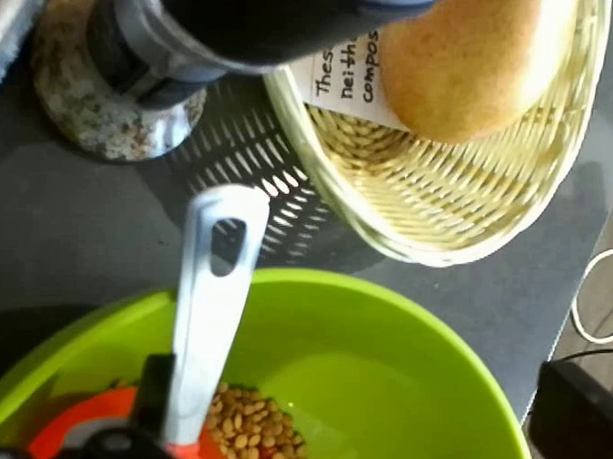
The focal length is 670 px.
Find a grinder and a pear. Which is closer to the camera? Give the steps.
Grinder: pixel (117, 85), depth ≈ 19.1 cm
Pear: pixel (471, 76), depth ≈ 22.3 cm
Depths: 19.1 < 22.3
Closer: grinder
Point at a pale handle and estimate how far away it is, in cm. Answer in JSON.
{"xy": [218, 303], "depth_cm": 15.0}
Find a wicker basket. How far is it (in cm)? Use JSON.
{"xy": [445, 257], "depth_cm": 23.5}
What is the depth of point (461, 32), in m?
0.21
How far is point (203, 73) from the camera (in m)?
0.17
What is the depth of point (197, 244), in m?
0.14
